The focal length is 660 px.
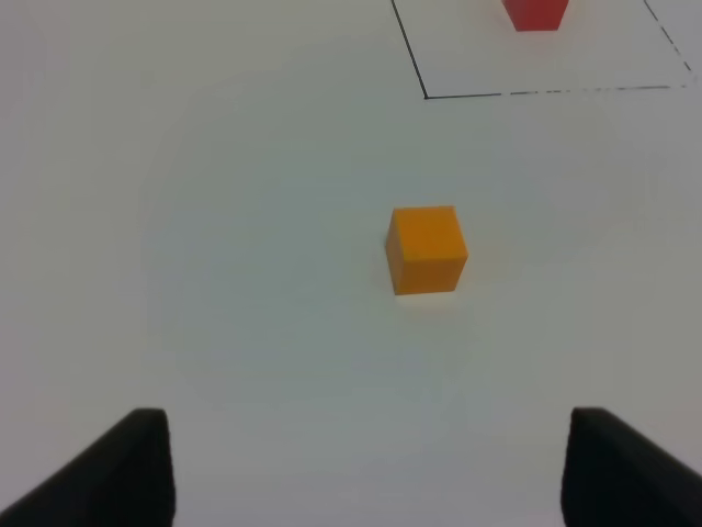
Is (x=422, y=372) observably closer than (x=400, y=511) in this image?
No

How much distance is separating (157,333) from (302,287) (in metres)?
0.090

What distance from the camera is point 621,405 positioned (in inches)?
15.31

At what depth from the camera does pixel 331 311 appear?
40.7cm

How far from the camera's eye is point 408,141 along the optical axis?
0.512m

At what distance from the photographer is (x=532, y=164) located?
510 mm

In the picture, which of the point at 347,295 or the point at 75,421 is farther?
the point at 347,295

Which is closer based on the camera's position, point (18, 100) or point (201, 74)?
point (18, 100)

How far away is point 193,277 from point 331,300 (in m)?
0.086

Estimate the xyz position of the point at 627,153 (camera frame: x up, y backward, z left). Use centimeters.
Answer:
(9.0, -52.9, -21.3)

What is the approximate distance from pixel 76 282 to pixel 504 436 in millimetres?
264

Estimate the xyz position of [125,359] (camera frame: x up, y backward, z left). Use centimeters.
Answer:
(-5.1, -37.2, 12.9)

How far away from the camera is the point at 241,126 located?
0.501 m

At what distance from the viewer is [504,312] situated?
421mm

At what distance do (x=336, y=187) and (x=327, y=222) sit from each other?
1.34 inches

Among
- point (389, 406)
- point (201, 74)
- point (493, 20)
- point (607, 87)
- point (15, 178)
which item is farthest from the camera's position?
point (493, 20)

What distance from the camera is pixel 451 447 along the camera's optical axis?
0.362m

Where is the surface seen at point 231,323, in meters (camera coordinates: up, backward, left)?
(-0.033, -0.394, 0.074)

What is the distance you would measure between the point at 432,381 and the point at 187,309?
0.496ft

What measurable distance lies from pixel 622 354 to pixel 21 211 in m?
0.388

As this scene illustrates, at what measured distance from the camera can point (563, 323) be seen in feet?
1.380

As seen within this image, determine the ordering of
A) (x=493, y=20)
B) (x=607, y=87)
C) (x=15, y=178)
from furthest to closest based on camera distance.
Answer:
1. (x=493, y=20)
2. (x=607, y=87)
3. (x=15, y=178)

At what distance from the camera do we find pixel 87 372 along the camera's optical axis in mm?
365
